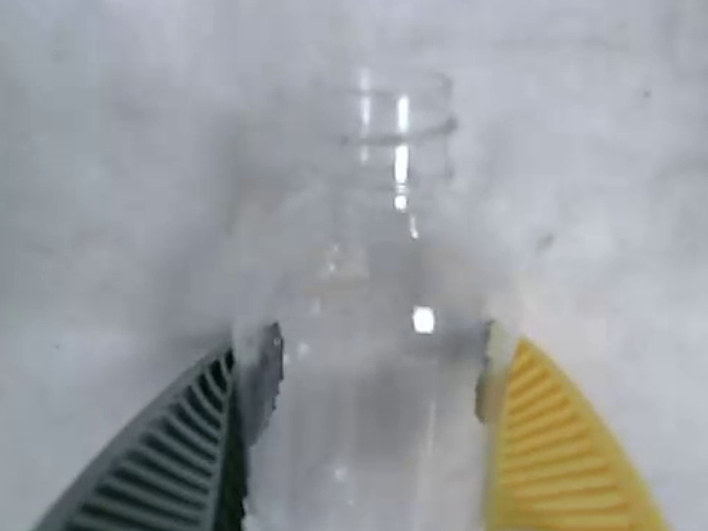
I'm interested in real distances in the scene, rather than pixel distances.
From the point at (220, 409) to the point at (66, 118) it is 5.9 centimetres.
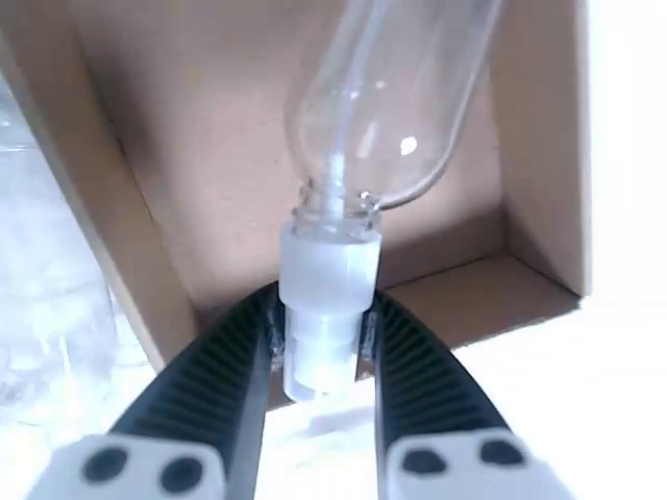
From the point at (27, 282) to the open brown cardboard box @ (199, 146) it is 8.8 centimetres.
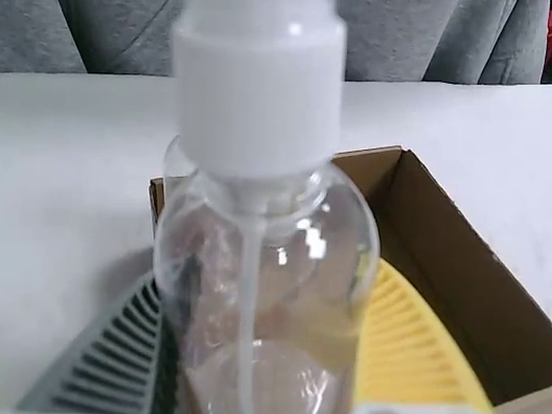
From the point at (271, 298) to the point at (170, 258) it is 3.3 centimetres.
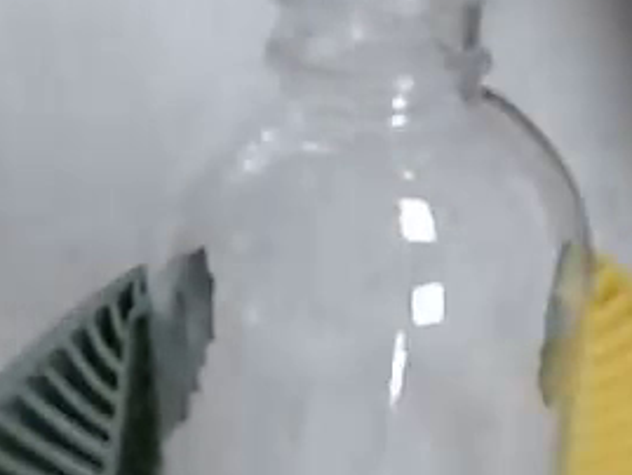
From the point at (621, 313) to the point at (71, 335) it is 5.8 centimetres.
